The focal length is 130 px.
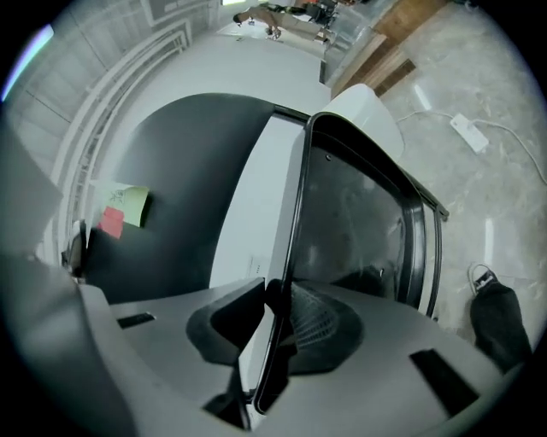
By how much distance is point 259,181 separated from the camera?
3.447 ft

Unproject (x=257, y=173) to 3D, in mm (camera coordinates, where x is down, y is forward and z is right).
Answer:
(-348, 1051, -137)

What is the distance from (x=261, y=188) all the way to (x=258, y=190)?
31 mm

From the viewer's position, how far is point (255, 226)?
3.374 feet

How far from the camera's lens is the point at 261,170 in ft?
3.474

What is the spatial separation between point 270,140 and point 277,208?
0.634 m

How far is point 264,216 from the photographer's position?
3.434ft

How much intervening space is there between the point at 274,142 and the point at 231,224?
81.6 centimetres

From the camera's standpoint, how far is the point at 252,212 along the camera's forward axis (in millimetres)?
1029

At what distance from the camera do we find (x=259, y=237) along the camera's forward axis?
103.0 cm

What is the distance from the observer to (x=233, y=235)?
0.990m

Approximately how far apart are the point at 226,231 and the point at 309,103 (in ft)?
5.398

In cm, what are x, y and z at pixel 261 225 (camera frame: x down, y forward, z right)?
(8.7, 103.7, -10.5)

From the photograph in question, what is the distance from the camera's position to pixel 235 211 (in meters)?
1.006

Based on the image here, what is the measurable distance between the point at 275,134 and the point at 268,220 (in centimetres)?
80.7

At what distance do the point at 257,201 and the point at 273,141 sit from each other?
0.587m

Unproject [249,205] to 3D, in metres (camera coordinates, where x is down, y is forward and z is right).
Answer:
(-0.079, 1.028, -0.194)

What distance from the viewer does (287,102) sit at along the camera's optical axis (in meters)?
1.141
